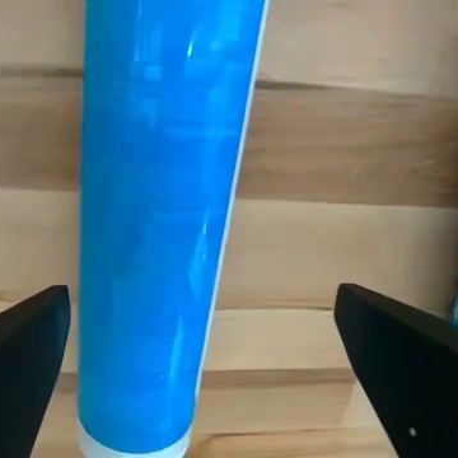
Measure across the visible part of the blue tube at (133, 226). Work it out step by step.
Physical size ≈ 4.1 cm
Edge pixels: (81, 225), (225, 229)
Size in pixels = √((225 - 81)² + (229 - 225)²) = 144 px
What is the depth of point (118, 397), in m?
0.134
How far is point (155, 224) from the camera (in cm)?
10.8
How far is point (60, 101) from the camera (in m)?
0.135
